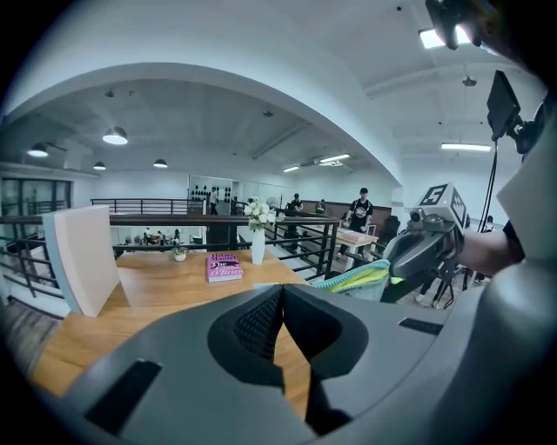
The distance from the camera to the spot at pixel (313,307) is 0.07 m.
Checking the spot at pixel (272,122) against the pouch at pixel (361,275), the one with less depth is the pouch at pixel (361,275).
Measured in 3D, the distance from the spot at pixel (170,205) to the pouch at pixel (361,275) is 6.50 m.
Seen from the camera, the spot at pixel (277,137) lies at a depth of 3.93 m.
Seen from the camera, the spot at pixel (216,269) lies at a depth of 0.57 m.
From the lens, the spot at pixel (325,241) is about 1.77 m away.
